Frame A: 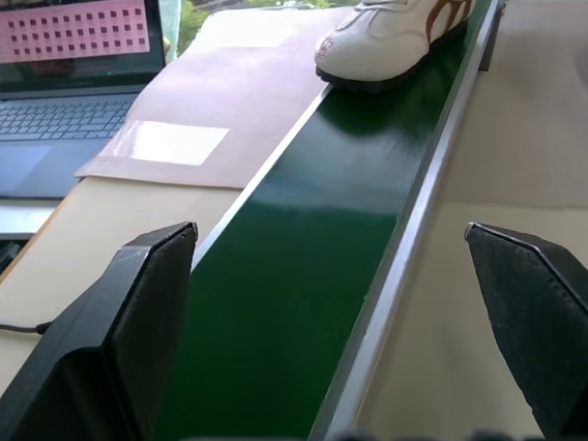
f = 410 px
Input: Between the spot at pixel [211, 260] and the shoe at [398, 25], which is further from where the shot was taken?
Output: the shoe at [398, 25]
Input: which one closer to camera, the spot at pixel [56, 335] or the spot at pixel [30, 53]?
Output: the spot at pixel [56, 335]
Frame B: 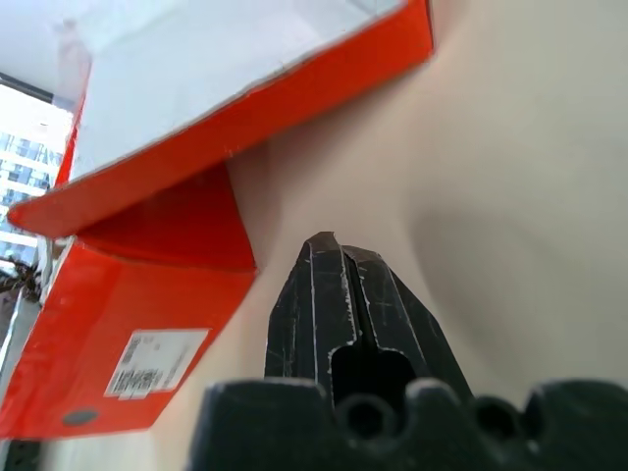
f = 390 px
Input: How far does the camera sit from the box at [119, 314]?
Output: 0.171 metres
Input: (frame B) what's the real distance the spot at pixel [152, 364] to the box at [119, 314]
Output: 0.044 metres
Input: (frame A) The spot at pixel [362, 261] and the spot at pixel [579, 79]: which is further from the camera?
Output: the spot at pixel [579, 79]
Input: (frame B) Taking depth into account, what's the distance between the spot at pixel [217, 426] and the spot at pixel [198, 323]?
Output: 0.155 metres
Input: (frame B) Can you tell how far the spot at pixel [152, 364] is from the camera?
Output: 0.201 metres
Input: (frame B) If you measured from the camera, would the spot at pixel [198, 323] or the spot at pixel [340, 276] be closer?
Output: the spot at pixel [340, 276]
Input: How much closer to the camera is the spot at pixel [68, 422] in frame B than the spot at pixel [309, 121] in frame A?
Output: 0.056 metres
